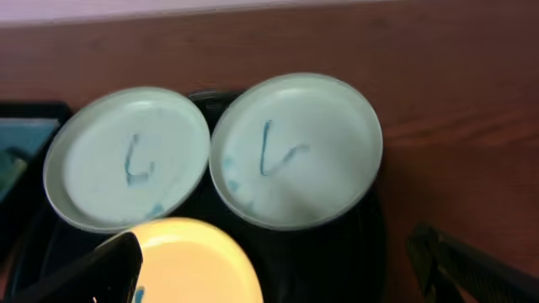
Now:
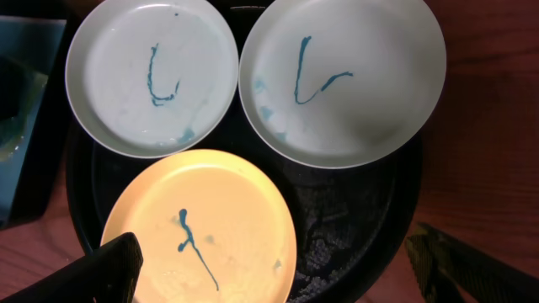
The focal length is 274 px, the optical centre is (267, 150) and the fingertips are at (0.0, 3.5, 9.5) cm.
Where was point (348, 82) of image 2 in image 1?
[306, 154]
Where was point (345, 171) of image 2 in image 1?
[310, 233]
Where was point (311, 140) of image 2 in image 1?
[276, 205]
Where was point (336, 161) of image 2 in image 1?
[300, 222]
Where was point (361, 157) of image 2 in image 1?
[322, 217]
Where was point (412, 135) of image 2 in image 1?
[366, 192]
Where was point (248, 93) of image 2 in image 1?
[218, 169]
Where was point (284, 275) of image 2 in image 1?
out of view
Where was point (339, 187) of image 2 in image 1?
[307, 252]
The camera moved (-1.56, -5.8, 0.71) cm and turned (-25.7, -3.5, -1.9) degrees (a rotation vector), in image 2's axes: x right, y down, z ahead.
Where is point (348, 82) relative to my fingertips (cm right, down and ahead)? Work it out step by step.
Match in image 1: (306, 154)
Lens distortion: small
Without the rotation = (306, 154) rotated by (25.7, 3.5, 1.9) degrees = (330, 24)
Shift in y = 24 - 82 = -58 px
Pixels from centre = 24 - 150 = -126 px
Depth = (focal length * move down - pixels from centre * move ahead) / shift = (274 * (-5.8) - (-126) * 0.71) / (-58) = (-1589.2 - (-89.46)) / (-58) = -1499.74 / (-58) = 25.9 cm
Right of the camera = (x - centre x) * depth / focal length = (348 - 267) * 25.9 / 274 = 7.7 cm
Down from the camera = (y - centre y) * depth / focal length = (82 - 150) * 25.9 / 274 = -6.4 cm
From the fingertips = (right, down, depth) - fingertips = (7.7, -6.4, 25.9) - (0.0, 3.5, 9.5) = (7.7, -9.9, 16.4) cm
Between the fingers? no
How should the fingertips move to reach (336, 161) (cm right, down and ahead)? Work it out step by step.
Match in image 1: (300, 222)
Lens distortion: small
Without the rotation = (300, 222) rotated by (25.7, 3.5, 1.9) degrees = (316, 98)
Shift in y = 98 - 161 = -63 px
Pixels from centre = 98 - 150 = -52 px
Depth = (focal length * move down - pixels from centre * move ahead) / shift = (274 * (-5.8) - (-52) * 0.71) / (-63) = (-1589.2 - (-36.92)) / (-63) = -1552.28 / (-63) = 24.6 cm
Right of the camera = (x - centre x) * depth / focal length = (336 - 267) * 24.6 / 274 = 6.2 cm
Down from the camera = (y - centre y) * depth / focal length = (161 - 150) * 24.6 / 274 = 1.0 cm
From the fingertips = (right, down, depth) - fingertips = (6.2, 1.0, 24.6) - (0.0, 3.5, 9.5) = (6.2, -2.5, 15.1) cm
Between the fingers? no
